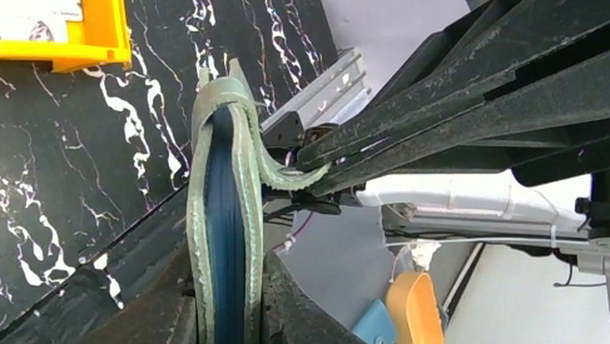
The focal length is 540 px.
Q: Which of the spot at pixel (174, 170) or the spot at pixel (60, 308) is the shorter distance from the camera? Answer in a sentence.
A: Looking at the spot at pixel (174, 170) and the spot at pixel (60, 308), what sits nearer the lens is the spot at pixel (60, 308).
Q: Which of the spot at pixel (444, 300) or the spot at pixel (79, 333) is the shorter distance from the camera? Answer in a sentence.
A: Looking at the spot at pixel (444, 300) and the spot at pixel (79, 333), what sits nearer the lens is the spot at pixel (79, 333).
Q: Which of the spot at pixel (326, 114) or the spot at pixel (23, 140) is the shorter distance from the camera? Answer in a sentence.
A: Looking at the spot at pixel (326, 114) and the spot at pixel (23, 140), what sits nearer the lens is the spot at pixel (23, 140).
